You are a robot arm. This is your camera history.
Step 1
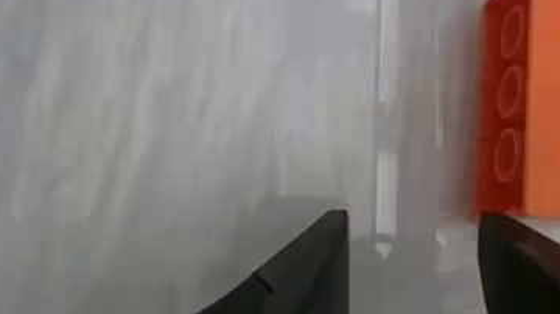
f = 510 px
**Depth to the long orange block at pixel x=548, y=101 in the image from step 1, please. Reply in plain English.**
Its depth is about 106 mm.

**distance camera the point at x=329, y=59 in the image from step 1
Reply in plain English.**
About 140 mm from the camera.

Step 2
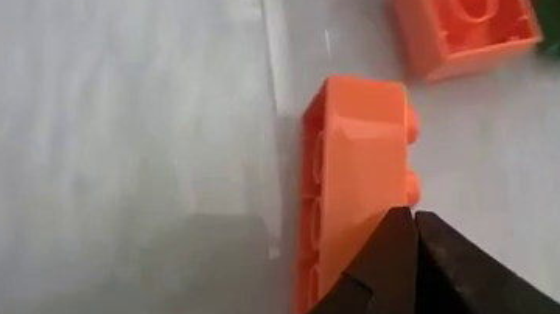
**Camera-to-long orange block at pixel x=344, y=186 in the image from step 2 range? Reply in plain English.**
About 106 mm from the camera.

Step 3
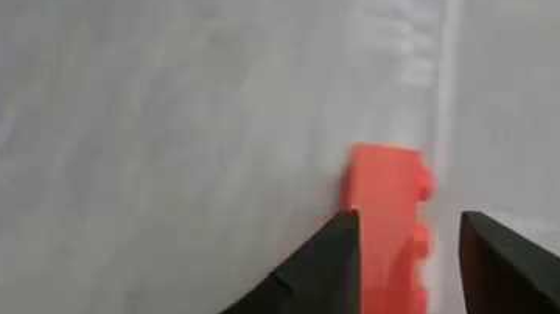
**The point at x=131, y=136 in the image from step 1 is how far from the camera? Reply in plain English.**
Its depth is about 136 mm.

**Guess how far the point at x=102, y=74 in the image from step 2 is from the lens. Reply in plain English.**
About 131 mm.

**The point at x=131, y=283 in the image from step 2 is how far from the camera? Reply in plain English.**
Around 124 mm.

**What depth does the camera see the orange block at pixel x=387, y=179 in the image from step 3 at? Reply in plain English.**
It's 134 mm away.

